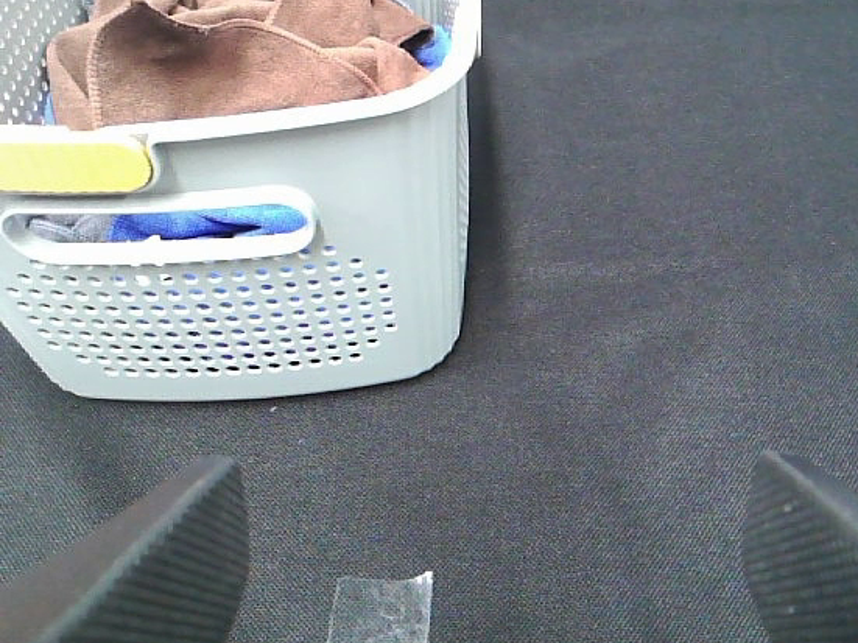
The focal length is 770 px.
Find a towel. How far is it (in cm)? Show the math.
Pixel: (235, 49)
Endpoints: (45, 55), (416, 15)
Apparent size = √((416 - 45)² + (55 - 15)²) = 373 px
Physical size ≈ 23.8 cm
Depth = focal length · physical size / apparent size = 770 · 23.8 / 373 = 49.1 cm
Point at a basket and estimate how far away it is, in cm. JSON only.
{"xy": [313, 133], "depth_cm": 28.1}
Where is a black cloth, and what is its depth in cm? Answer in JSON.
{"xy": [701, 281], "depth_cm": 48.3}
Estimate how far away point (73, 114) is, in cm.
45.2
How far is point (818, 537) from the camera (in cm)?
9.8
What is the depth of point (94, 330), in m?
0.366
